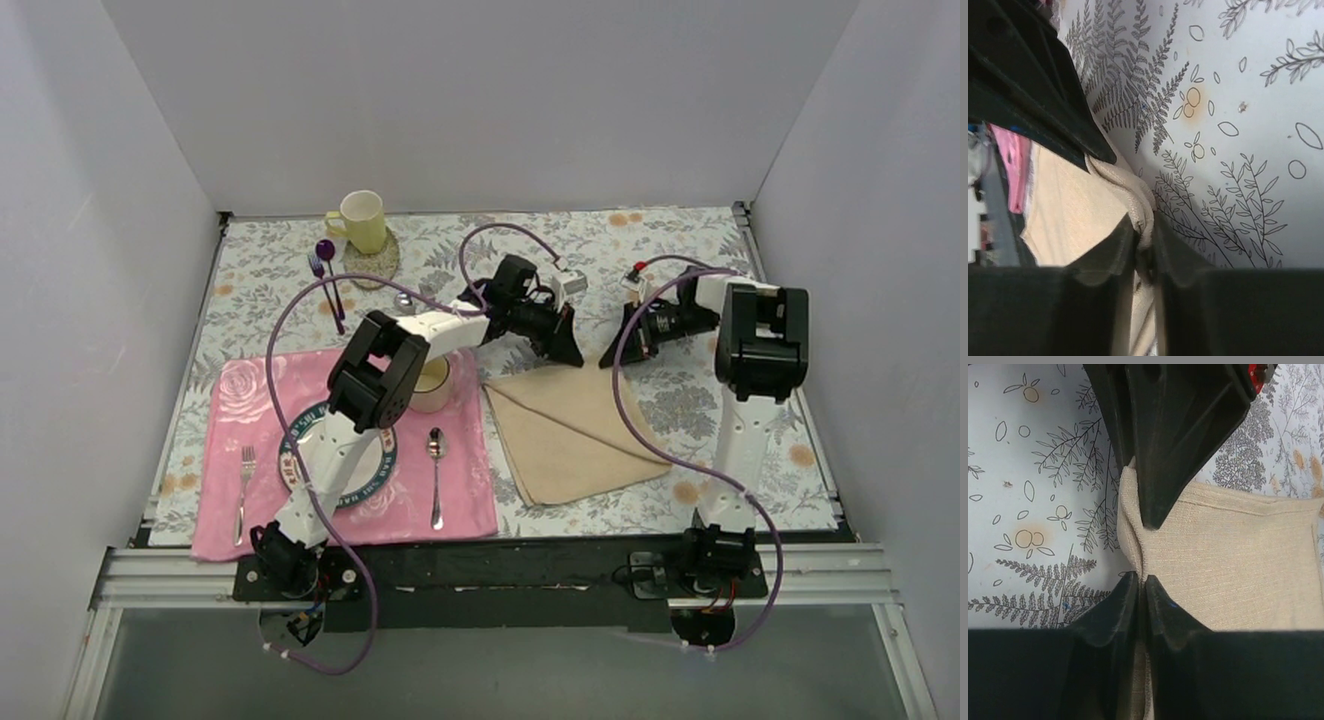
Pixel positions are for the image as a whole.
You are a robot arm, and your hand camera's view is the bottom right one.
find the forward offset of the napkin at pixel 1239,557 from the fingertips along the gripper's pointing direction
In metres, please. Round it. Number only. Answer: 0.05
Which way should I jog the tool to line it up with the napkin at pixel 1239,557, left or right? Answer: right
